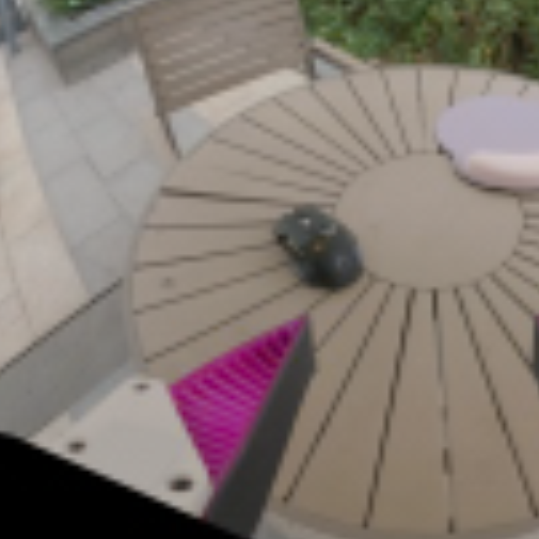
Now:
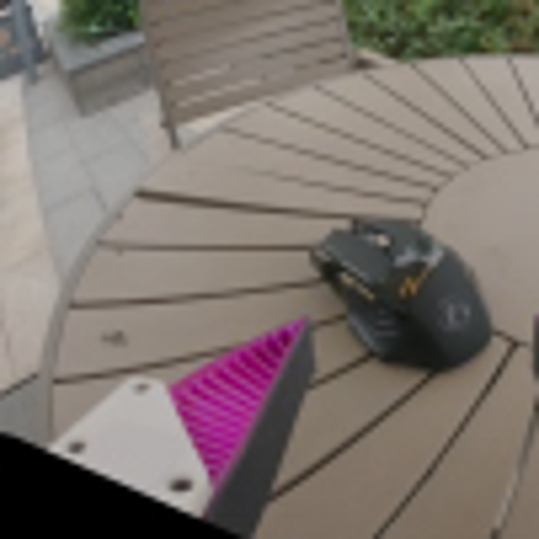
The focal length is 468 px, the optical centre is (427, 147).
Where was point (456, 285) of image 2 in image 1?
[342, 246]
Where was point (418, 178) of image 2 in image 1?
[337, 177]
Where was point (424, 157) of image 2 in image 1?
[341, 161]
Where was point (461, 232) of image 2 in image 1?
[355, 214]
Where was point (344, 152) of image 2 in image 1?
[291, 157]
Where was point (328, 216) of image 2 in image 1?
[280, 204]
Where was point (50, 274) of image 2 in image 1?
[56, 240]
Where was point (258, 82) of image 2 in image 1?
[231, 73]
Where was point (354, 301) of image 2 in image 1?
[293, 255]
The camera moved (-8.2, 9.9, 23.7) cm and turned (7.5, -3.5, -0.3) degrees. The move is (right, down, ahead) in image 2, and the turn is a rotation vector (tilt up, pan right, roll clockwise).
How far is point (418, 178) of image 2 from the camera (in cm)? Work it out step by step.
Same point in image 1: (337, 177)
Lens distortion: small
With the camera's turn undone = (337, 177) rotated by (-7.5, 3.5, 0.3) degrees = (365, 238)
Disparity in y = 238 − 178 = 60 px
Pixels from centre = 238 − 147 = 91 px
Depth = (focal length × move down − pixels from centre × move ahead) / disparity = (468 × 9.9 − 91 × 23.7) / 60 = (4633.2 − 2156.7) / 60 = 2476.5 / 60 = 41.3 cm
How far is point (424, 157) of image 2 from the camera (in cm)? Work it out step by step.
Same point in image 1: (341, 161)
Lens distortion: small
With the camera's turn undone = (341, 161) rotated by (-7.5, 3.5, 0.3) degrees = (369, 222)
Disparity in y = 222 − 157 = 65 px
Pixels from centre = 222 − 147 = 75 px
Depth = (focal length × move down − pixels from centre × move ahead) / disparity = (468 × 9.9 − 75 × 23.7) / 65 = (4633.2 − 1777.5) / 65 = 2855.7 / 65 = 43.9 cm
